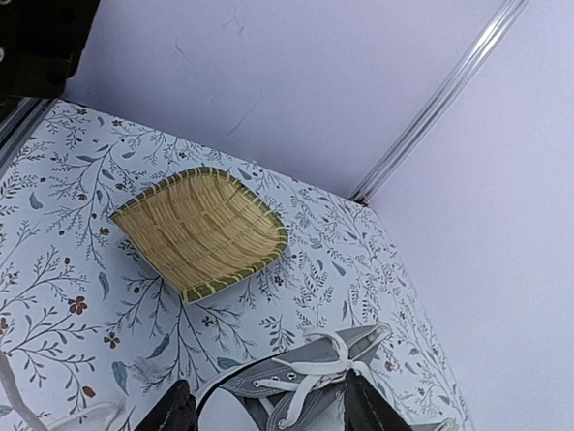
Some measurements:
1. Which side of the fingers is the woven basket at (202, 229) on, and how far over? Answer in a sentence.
To line the gripper up with the woven basket, it needs to move 7.9 cm to the left.
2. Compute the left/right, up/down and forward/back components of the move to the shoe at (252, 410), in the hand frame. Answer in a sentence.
The end effector reaches the shoe at (252, 410) with its fingertips after moving 1.2 cm to the left, 15.1 cm down and 9.0 cm forward.
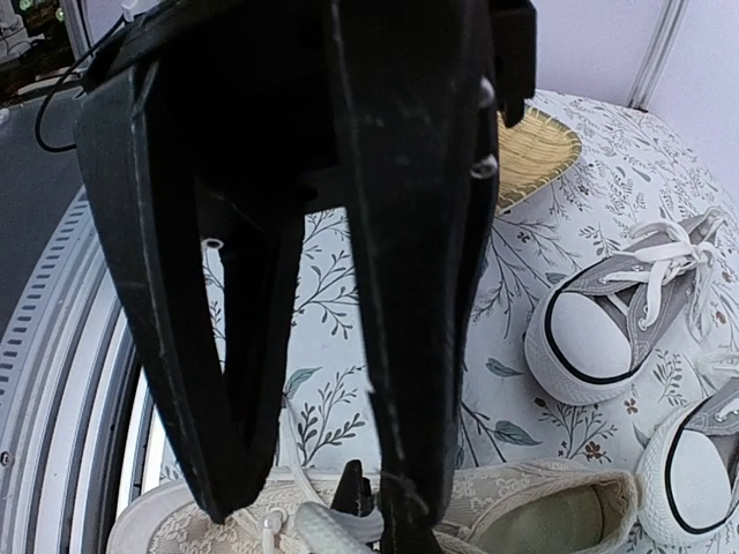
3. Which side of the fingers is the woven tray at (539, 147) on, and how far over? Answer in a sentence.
To line the gripper up with the woven tray, it needs to move 19.0 cm to the right.
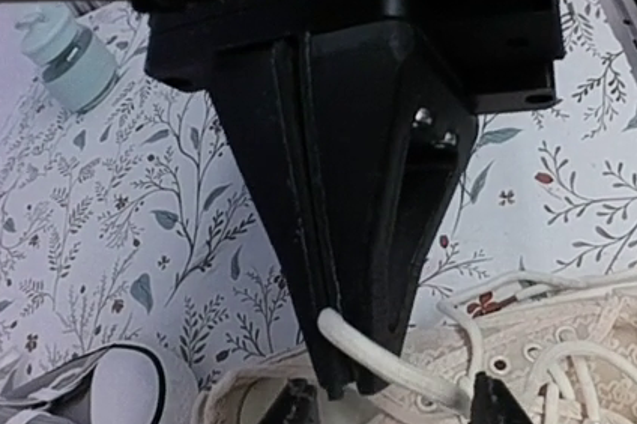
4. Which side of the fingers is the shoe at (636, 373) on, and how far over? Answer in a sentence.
To line the gripper up with the shoe at (636, 373), it needs to move 9.7 cm to the right.
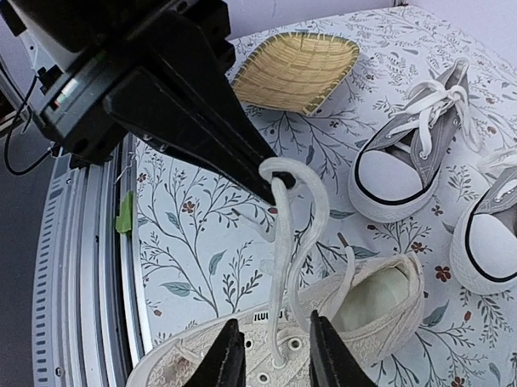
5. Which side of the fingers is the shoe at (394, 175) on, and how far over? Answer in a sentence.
To line the gripper up with the shoe at (394, 175), it needs to move 11.0 cm to the right.
